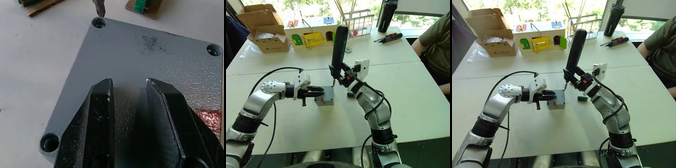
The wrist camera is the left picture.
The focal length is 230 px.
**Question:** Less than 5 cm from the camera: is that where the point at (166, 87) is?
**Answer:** no

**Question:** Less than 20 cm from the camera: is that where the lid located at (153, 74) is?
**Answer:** yes

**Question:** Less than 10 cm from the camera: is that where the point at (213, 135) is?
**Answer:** yes

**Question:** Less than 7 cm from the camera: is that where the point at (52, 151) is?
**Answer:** no

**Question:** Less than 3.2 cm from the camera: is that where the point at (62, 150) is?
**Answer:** no

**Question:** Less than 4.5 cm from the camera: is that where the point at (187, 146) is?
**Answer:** no

